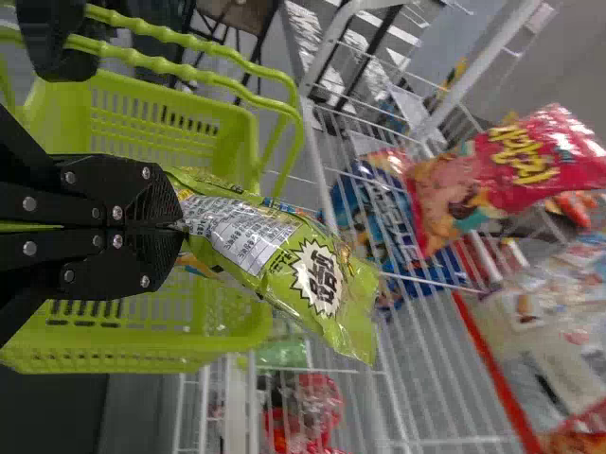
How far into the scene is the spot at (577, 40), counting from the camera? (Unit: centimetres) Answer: 161.2
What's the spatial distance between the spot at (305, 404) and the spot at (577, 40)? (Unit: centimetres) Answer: 189.5
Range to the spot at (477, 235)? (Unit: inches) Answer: 21.4
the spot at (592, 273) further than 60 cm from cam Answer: no
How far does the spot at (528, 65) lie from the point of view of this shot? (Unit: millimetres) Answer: 1725
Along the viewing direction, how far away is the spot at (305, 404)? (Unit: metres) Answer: 0.631
